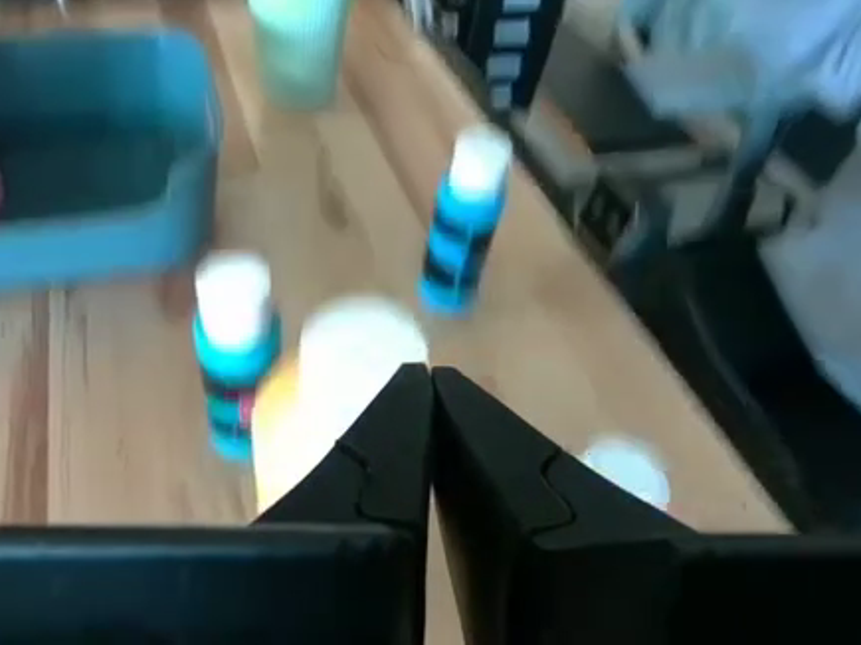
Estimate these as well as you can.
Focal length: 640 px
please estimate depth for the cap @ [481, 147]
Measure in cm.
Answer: around 30 cm
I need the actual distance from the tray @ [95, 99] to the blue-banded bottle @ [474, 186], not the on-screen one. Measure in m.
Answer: around 0.25 m
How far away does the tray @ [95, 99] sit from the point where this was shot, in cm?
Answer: around 40 cm
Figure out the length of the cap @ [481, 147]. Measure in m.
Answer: around 0.04 m
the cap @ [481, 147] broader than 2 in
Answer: no
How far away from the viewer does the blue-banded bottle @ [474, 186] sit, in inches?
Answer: around 12 in
